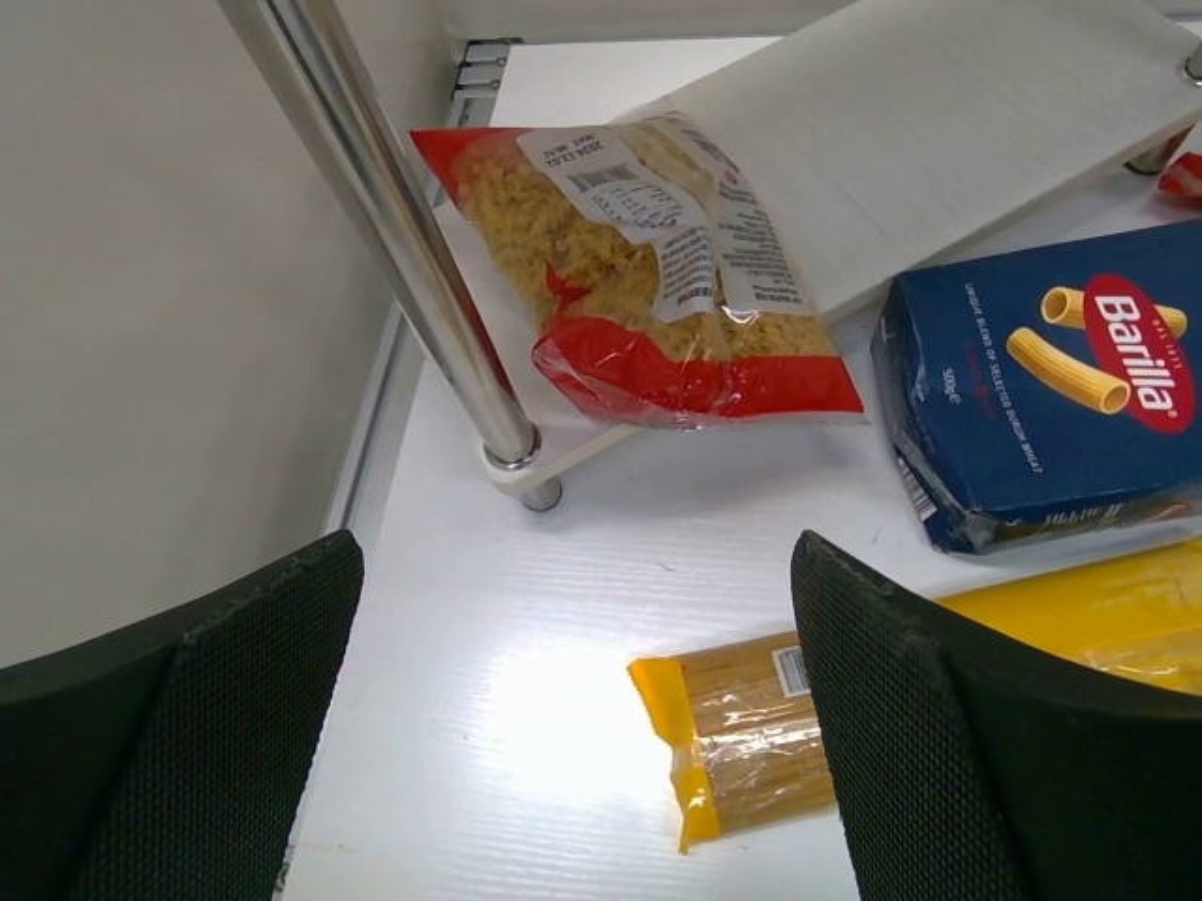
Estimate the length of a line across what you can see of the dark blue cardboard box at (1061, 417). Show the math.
Physical span ~ 14.6 cm
Opposite edges: (1030, 249), (1082, 530)
Apparent span = sqrt((1082 - 1030)**2 + (530 - 249)**2) = 286 px
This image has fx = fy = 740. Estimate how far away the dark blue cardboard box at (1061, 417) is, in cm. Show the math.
Depth = focal length * physical span / apparent span = 740 * 14.6 / 286 = 37.8 cm
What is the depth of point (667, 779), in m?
0.37
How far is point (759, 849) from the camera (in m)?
0.35
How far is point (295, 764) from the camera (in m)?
0.12
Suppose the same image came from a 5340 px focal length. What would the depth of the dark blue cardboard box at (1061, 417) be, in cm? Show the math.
Depth = focal length * physical span / apparent span = 5340 * 14.6 / 286 = 272.6 cm
